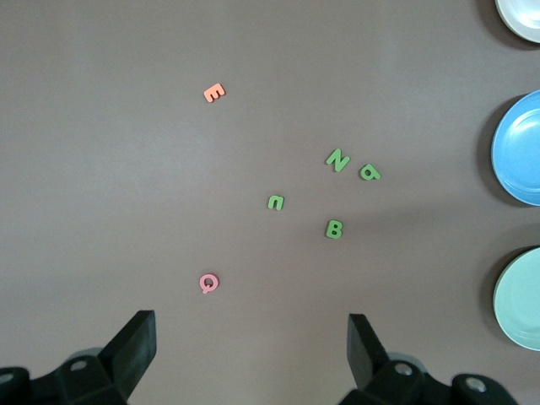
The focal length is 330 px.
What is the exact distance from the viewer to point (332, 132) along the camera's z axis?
56.5 centimetres

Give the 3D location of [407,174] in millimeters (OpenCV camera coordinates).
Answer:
(237, -56, 575)

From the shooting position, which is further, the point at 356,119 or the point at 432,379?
the point at 356,119

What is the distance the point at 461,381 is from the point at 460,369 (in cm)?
65.9

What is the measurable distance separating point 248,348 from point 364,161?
405 mm

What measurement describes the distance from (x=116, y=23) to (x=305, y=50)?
0.319 meters

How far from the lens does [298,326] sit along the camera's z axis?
2.002 feet

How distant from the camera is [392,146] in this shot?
0.568 meters

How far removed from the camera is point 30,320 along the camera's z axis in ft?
1.992

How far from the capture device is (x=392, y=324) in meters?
0.611

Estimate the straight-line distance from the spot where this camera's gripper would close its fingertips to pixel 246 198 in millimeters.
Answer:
423

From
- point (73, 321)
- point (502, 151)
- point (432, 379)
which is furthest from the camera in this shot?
point (73, 321)

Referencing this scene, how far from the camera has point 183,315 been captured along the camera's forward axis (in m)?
0.607

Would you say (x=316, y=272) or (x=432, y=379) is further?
(x=316, y=272)

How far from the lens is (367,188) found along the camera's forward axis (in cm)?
57.8

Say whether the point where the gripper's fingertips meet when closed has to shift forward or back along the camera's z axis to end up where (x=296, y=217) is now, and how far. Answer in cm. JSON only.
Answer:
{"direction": "forward", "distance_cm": 42.0}

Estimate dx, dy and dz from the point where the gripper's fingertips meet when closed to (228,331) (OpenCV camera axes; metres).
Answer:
(-0.073, 0.172, 0.447)

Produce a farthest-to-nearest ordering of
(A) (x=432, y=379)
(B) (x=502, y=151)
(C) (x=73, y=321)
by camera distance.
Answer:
(C) (x=73, y=321) → (B) (x=502, y=151) → (A) (x=432, y=379)

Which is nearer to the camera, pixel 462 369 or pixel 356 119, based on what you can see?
pixel 356 119

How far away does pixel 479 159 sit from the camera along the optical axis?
0.571 metres

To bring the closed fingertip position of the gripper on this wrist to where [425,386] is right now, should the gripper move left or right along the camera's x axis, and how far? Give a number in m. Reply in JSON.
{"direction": "right", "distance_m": 0.058}

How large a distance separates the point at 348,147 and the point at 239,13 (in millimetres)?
288

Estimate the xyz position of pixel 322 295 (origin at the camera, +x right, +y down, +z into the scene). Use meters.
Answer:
(0.092, 0.165, 0.603)

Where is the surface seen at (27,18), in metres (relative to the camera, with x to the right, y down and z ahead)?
(-0.404, -0.310, 0.537)

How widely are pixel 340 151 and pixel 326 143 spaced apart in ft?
0.095

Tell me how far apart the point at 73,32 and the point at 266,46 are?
1.055 ft

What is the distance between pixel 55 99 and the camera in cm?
55.5
